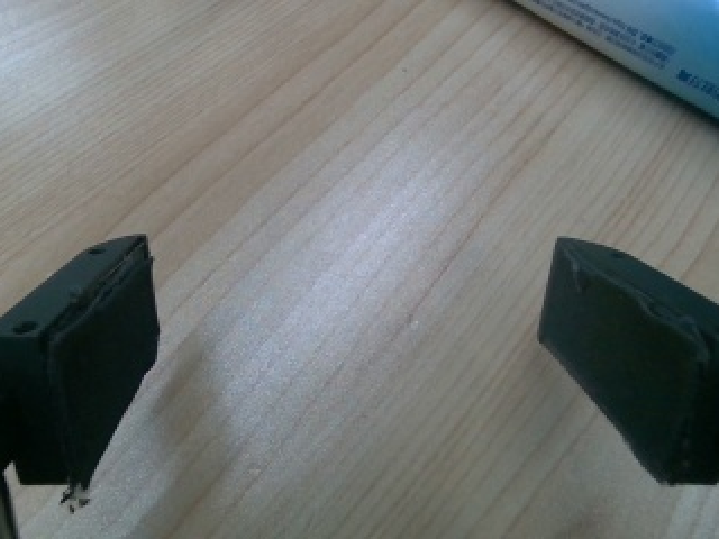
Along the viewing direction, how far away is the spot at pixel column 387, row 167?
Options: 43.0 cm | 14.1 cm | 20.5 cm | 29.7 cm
14.1 cm
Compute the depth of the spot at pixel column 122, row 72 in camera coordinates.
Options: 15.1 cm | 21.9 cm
15.1 cm
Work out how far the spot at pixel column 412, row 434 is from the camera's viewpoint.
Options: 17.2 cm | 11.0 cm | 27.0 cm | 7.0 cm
11.0 cm
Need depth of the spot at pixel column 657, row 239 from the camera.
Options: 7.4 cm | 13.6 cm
13.6 cm
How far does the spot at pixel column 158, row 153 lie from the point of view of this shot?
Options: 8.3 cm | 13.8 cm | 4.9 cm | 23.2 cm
13.8 cm
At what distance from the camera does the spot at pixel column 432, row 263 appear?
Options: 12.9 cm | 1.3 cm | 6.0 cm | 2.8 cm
12.9 cm
